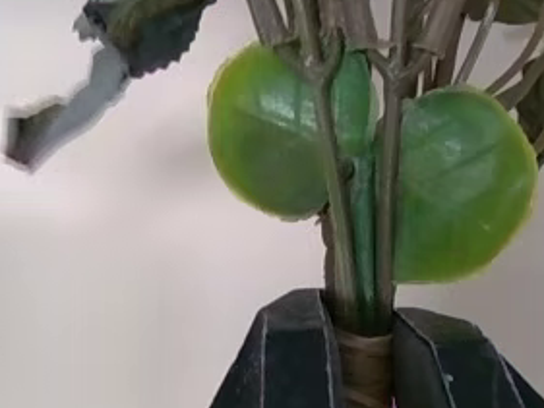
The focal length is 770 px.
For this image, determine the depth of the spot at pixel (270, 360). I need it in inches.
3.0 in.
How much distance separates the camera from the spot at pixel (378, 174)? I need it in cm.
9.5 cm.
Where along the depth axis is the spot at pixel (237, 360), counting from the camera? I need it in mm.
80 mm.
